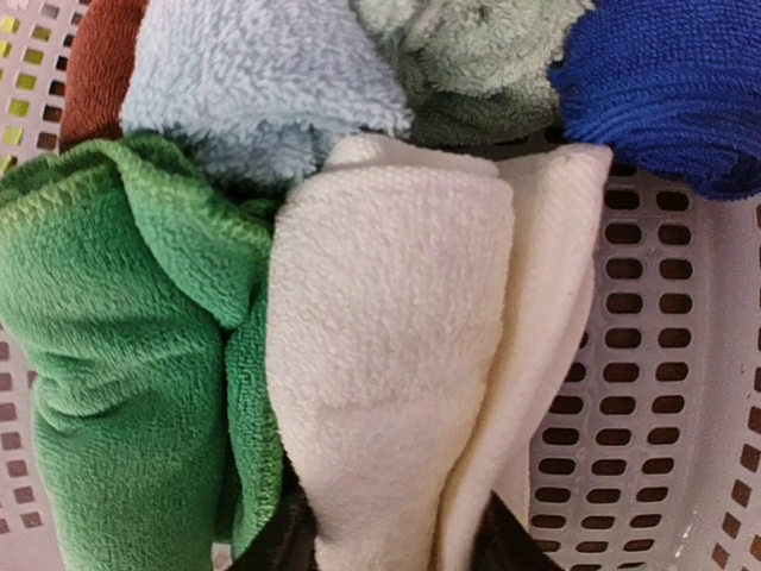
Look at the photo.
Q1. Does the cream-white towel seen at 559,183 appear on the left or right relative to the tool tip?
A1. right

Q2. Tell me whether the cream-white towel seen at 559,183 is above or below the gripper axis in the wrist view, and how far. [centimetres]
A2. 7.7 cm up

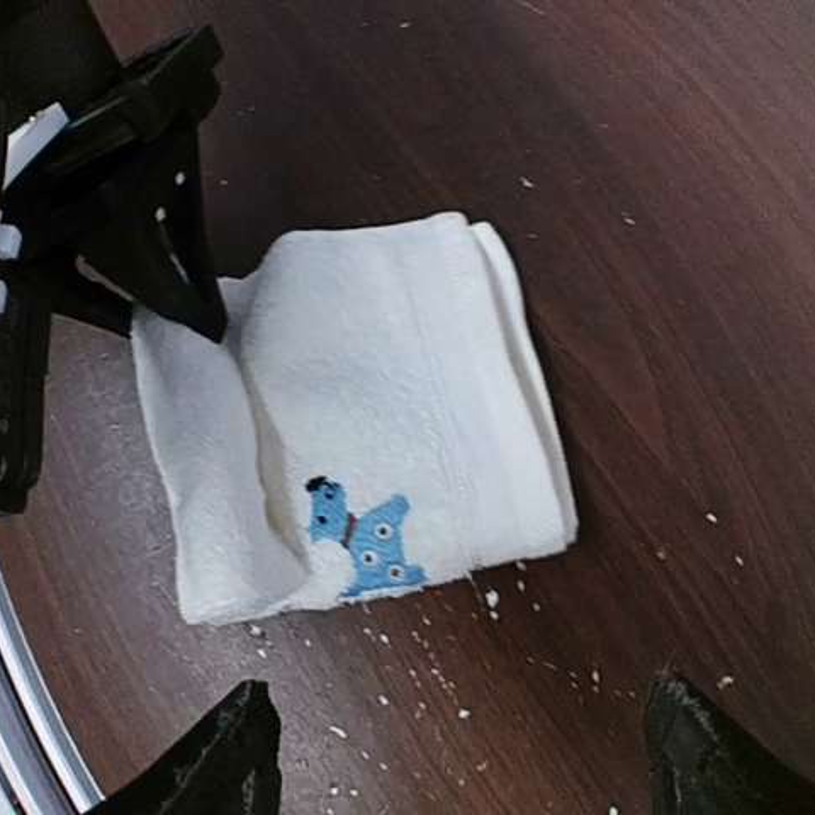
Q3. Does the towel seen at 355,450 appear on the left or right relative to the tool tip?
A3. left

